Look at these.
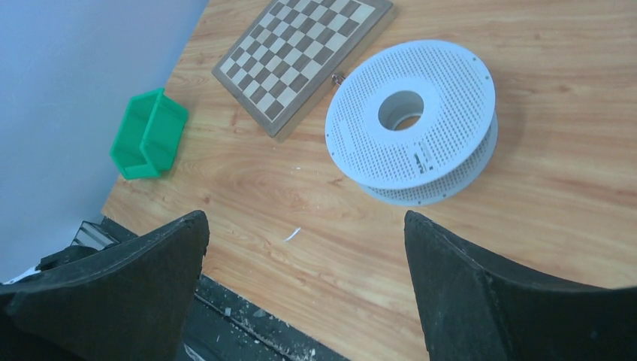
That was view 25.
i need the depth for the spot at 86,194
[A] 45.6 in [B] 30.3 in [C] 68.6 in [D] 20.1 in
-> B
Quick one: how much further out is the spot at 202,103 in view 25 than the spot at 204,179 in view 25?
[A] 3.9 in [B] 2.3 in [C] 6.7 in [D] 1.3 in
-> A
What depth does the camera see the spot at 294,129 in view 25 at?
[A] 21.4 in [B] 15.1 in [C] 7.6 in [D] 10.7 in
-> A
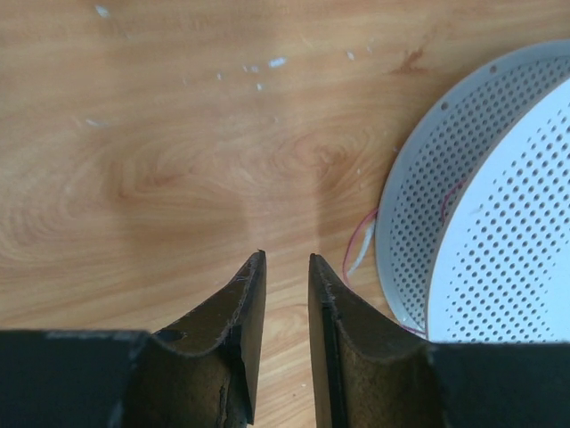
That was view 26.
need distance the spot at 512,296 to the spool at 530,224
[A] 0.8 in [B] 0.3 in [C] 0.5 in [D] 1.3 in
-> D
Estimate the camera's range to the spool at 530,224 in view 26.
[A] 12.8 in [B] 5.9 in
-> B
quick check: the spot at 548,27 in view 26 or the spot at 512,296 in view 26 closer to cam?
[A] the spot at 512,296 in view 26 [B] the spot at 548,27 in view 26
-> A
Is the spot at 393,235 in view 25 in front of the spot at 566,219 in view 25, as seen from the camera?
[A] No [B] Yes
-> A
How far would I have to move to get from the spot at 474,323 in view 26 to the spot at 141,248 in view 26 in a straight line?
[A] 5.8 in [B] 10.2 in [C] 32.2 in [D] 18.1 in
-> A
